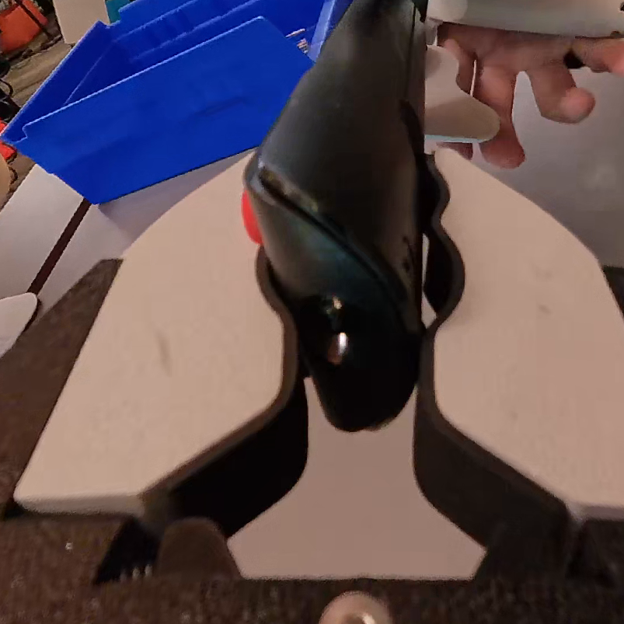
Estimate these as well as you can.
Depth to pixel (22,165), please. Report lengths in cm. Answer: That's 323.3 cm.
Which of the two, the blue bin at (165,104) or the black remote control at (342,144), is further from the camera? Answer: The blue bin is further away.
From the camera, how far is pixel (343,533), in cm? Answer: Its depth is about 27.4 cm.
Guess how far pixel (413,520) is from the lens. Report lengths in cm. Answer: The depth is 26.0 cm.
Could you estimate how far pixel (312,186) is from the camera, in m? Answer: 0.081 m.
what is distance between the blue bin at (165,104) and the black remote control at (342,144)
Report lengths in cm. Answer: They're about 43.5 cm apart.
